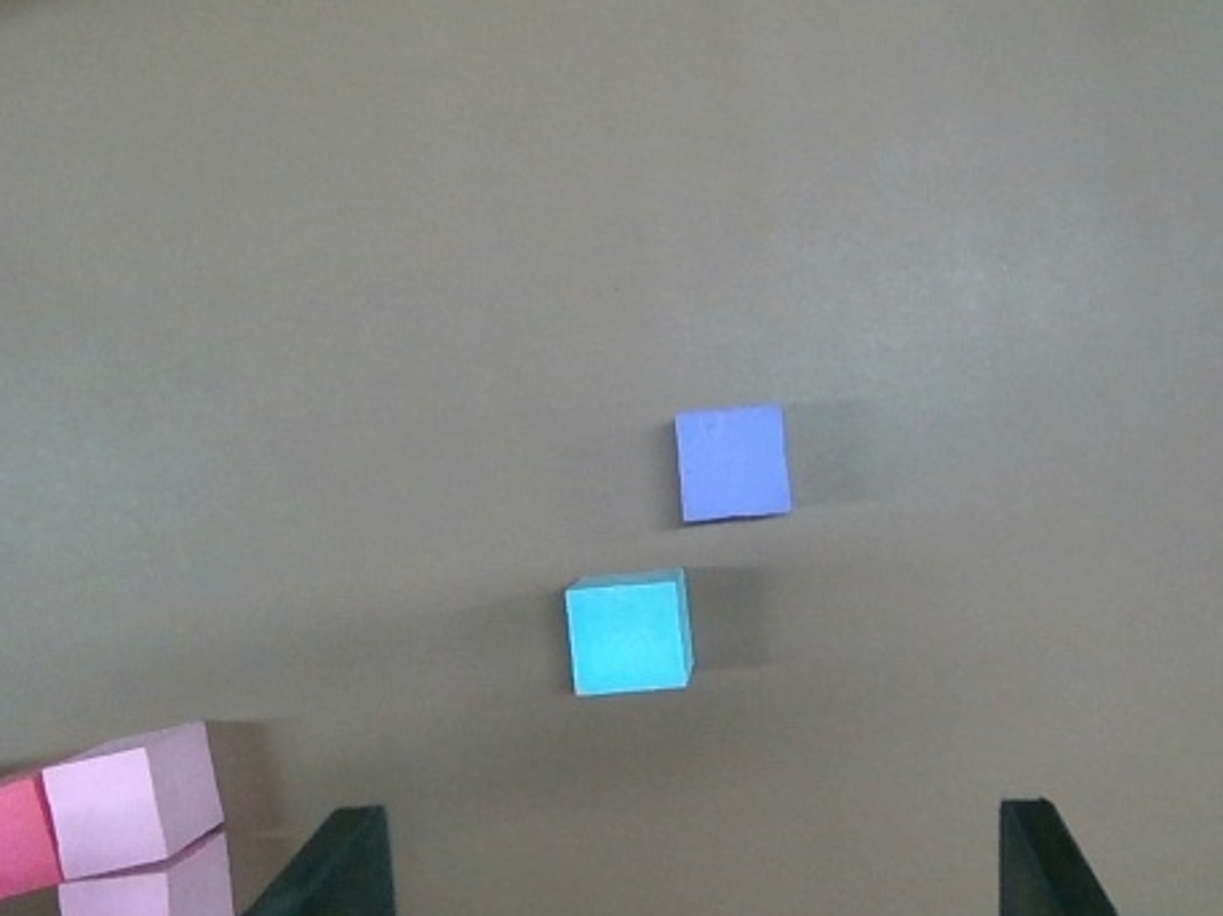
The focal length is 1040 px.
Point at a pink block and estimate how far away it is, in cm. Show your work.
Position in the image: (129, 799)
Edge pixels: (122, 740), (148, 863)
Size in the image = √((148 − 122)² + (863 − 740)²) = 126 px
Real size ≈ 6.9 cm
Depth = focal length × real size ÷ size in the image = 1040 × 6.9 ÷ 126 = 57.0 cm
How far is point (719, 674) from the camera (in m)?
0.620
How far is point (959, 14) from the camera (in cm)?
61.9
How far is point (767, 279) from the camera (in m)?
0.620
